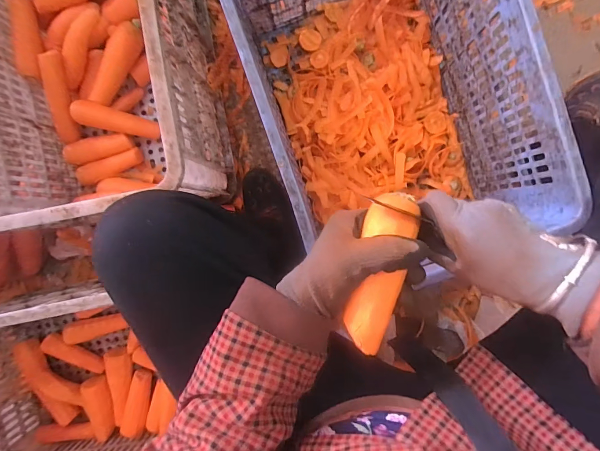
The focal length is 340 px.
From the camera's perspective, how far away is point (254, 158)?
0.693 meters

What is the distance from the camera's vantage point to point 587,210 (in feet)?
1.308

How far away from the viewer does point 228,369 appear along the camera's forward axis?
275 mm

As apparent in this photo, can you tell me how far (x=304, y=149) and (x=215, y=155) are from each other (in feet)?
0.545

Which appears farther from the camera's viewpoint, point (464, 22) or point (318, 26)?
point (318, 26)

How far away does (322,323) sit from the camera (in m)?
0.309

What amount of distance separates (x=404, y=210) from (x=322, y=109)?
1.370 feet

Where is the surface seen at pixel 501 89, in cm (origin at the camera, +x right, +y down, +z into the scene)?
(28.6, -19.3, 48.1)

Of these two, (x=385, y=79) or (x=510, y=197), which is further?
(x=385, y=79)

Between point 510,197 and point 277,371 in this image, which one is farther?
point 510,197

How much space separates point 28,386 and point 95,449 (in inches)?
7.86

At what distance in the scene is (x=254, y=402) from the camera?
0.269 metres

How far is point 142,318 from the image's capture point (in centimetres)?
30.8

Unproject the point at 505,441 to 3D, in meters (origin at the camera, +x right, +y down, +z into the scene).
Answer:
(0.167, 0.174, 0.275)

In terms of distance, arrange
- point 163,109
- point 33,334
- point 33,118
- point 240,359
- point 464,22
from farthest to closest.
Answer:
point 33,334 > point 33,118 > point 464,22 > point 163,109 > point 240,359

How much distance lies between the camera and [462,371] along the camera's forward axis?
34.4 cm

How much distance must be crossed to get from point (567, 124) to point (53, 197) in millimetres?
797

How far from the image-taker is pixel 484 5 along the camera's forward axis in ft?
1.503

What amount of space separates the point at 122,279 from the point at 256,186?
1.277 ft

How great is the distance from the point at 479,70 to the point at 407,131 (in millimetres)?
152

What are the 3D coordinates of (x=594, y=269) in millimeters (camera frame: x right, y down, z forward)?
(209, 31, 240)

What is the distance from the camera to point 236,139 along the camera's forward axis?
68.1cm

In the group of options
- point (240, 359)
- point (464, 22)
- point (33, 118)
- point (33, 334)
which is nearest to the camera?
point (240, 359)
